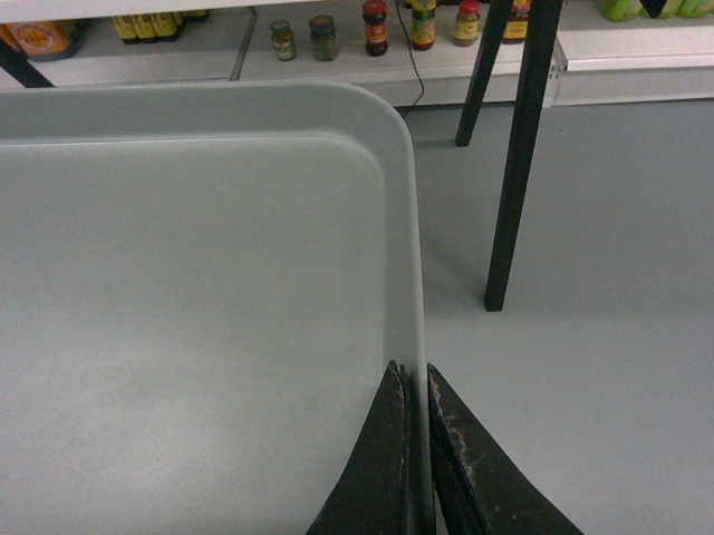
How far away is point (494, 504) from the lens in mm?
61

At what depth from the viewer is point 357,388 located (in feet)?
0.349

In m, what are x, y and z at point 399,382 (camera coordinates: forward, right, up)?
(0.087, 0.006, -0.021)

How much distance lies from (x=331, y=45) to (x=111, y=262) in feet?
4.373

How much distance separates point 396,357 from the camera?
8.7 cm

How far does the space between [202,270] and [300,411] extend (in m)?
0.051

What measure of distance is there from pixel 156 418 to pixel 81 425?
0.059 feet

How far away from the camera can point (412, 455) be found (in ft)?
0.280

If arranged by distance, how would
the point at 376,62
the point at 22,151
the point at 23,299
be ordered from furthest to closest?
the point at 376,62 → the point at 22,151 → the point at 23,299

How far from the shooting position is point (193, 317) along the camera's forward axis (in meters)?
0.118

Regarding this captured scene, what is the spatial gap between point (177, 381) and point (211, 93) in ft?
0.304

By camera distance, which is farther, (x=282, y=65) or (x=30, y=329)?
(x=282, y=65)

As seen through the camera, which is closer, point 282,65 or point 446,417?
point 446,417

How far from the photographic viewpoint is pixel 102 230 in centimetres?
13.5

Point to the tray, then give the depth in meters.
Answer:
(201, 279), 0.125 meters

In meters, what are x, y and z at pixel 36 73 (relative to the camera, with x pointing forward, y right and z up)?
(1.001, -0.748, 0.457)

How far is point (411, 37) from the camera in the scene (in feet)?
4.299

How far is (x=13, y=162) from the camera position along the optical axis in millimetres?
148
